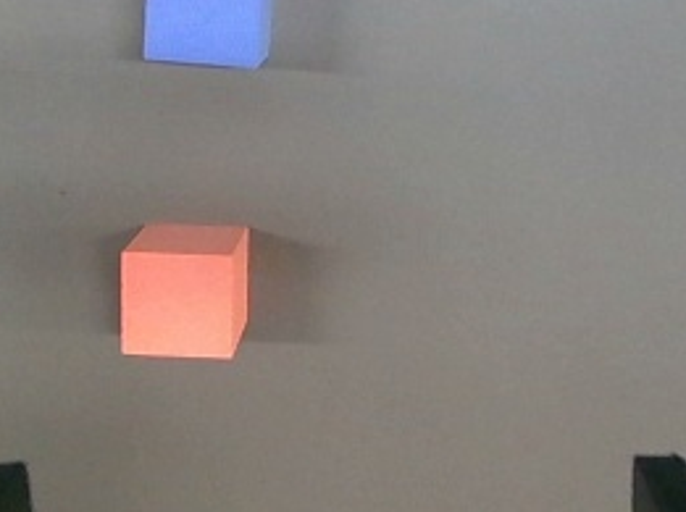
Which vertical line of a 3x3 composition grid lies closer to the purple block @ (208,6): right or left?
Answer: left
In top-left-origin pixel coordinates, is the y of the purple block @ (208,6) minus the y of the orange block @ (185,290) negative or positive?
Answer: negative
